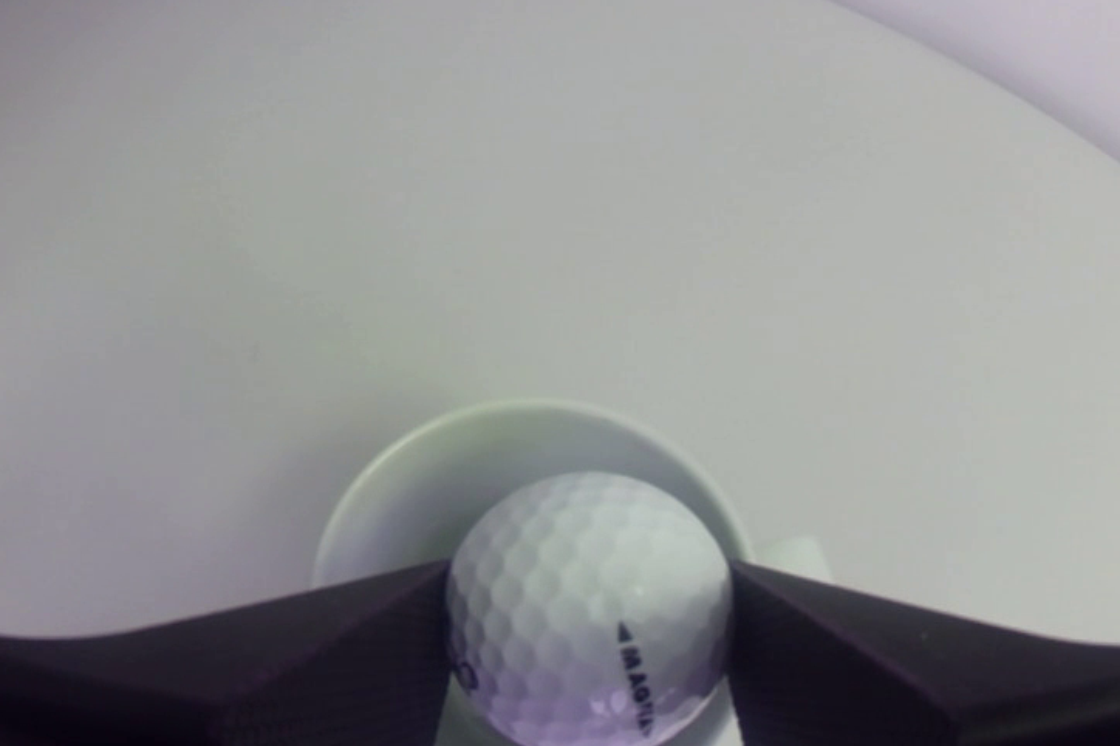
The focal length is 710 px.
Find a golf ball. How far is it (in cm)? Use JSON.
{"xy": [583, 622], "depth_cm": 11.2}
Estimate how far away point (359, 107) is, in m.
0.328
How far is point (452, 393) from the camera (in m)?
0.253
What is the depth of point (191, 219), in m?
0.286
